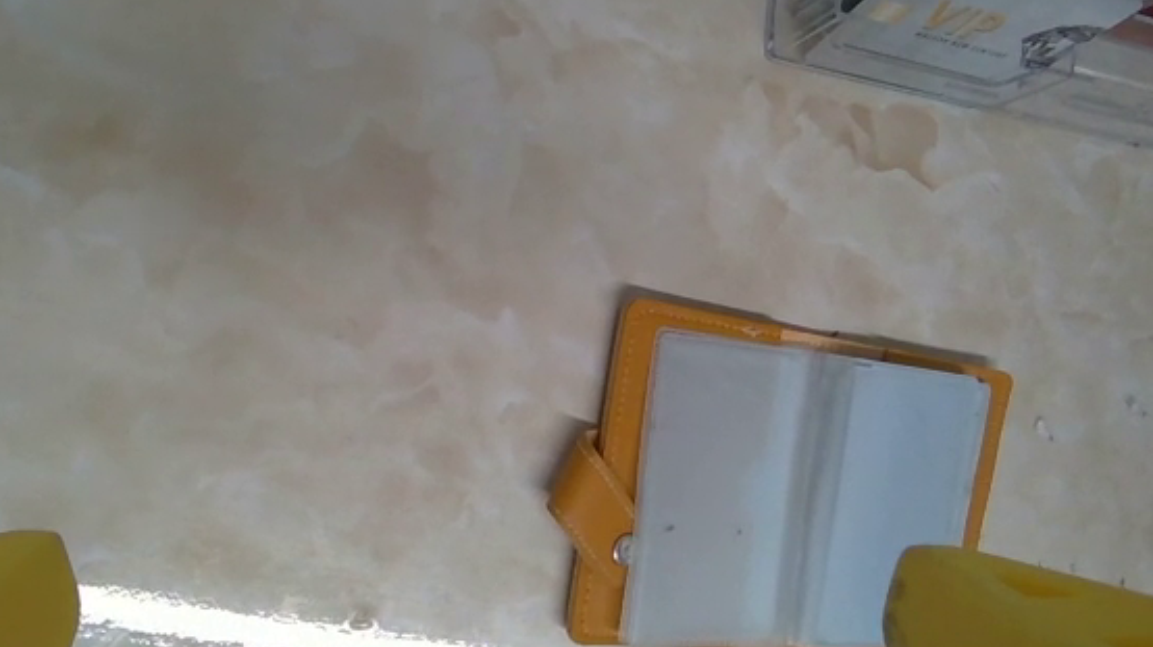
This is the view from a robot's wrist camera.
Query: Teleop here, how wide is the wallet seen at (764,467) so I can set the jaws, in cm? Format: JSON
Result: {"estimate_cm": 10.2}
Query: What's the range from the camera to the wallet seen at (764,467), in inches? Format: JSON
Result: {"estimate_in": 10.1}
